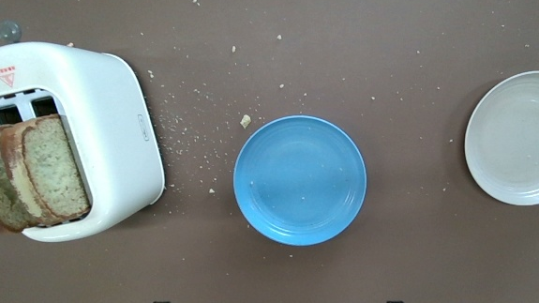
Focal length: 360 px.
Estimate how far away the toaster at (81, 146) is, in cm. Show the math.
Actual size ≈ 21.0 cm
Opposite edges: (61, 45), (99, 231)
Apparent size = √((99 - 61)² + (231 - 45)²) = 190 px
Depth = focal length · actual size / apparent size = 360 · 21.0 / 190 = 39.8 cm
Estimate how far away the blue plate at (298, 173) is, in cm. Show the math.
Actual size ≈ 19.7 cm
Opposite edges: (233, 180), (366, 180)
Apparent size = 366 - 233 = 133 px
Depth = focal length · actual size / apparent size = 360 · 19.7 / 133 = 53.3 cm
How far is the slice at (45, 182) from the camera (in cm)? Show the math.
Actual size ≈ 11.2 cm
Opposite edges: (25, 121), (59, 221)
Apparent size = √((59 - 25)² + (221 - 121)²) = 106 px
Depth = focal length · actual size / apparent size = 360 · 11.2 / 106 = 38.0 cm
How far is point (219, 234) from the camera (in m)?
0.580
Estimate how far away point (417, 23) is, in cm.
52.0
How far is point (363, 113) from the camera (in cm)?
54.4
